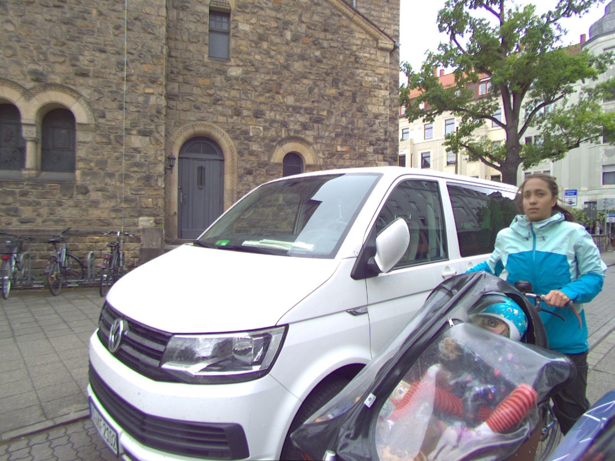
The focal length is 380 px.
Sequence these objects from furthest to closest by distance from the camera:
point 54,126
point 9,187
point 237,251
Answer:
point 54,126 → point 9,187 → point 237,251

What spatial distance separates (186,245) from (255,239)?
0.74 meters

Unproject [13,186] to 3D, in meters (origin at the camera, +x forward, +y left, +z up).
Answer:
(7.77, 6.23, 0.90)

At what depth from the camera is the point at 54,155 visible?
8.35 m

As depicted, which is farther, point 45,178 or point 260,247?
point 45,178

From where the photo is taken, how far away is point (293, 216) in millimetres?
4119

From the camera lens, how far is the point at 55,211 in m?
8.01

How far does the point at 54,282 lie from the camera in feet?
23.4

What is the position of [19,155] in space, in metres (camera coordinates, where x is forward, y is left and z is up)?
(8.13, 6.39, 1.60)

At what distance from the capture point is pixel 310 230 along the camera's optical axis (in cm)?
270

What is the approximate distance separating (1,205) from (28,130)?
163 cm

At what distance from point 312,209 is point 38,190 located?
7.02 meters

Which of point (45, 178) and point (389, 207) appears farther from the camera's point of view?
point (45, 178)

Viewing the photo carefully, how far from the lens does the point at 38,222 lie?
7.92 meters

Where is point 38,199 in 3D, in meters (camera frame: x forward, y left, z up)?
(7.93, 5.79, 0.65)

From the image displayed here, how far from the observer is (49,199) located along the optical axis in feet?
26.2

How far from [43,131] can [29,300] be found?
409cm

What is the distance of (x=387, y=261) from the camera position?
3.20 metres

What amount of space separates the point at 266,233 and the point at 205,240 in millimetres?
469

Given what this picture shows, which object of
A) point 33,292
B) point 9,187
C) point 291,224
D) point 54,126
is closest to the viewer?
point 291,224

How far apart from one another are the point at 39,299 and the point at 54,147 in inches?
146

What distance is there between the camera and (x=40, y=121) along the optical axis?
8.23m
